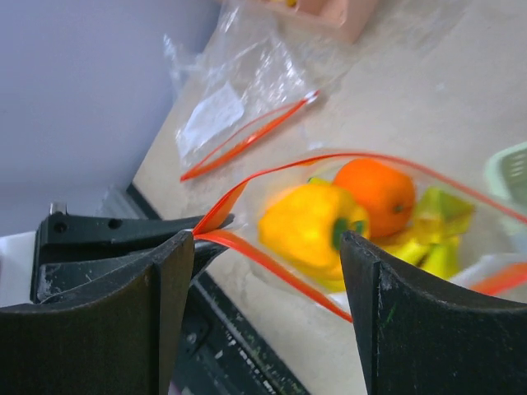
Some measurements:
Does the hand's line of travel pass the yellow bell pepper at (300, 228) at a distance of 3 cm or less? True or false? False
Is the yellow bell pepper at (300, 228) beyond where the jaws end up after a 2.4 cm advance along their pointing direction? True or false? True
